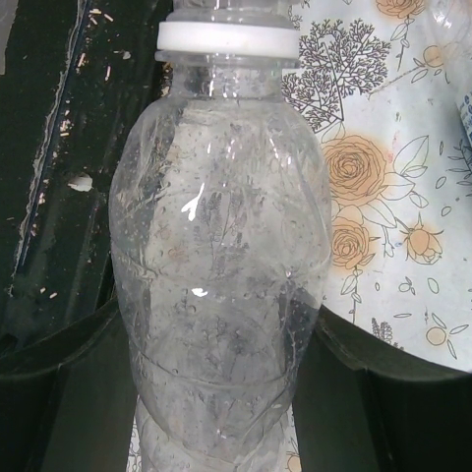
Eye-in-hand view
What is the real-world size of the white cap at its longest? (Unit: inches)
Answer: 1.1 inches
